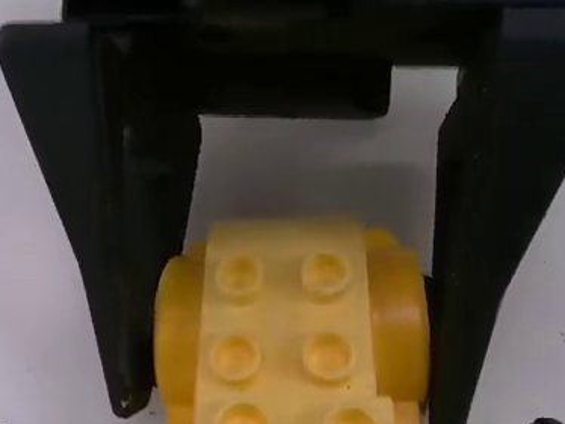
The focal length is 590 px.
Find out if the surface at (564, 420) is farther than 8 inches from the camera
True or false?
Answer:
false
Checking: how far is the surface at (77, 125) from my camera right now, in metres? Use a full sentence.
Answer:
The surface at (77, 125) sits 0.104 metres from the camera.
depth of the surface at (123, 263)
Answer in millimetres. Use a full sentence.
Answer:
The surface at (123, 263) sits 112 millimetres from the camera.
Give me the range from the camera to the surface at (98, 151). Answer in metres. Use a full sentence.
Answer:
Looking through the camera, the surface at (98, 151) is about 0.105 metres away.
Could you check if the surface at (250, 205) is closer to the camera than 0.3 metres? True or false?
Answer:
true
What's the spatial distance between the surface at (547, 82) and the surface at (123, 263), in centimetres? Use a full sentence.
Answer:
The direct distance between the surface at (547, 82) and the surface at (123, 263) works out to 8.0 centimetres.
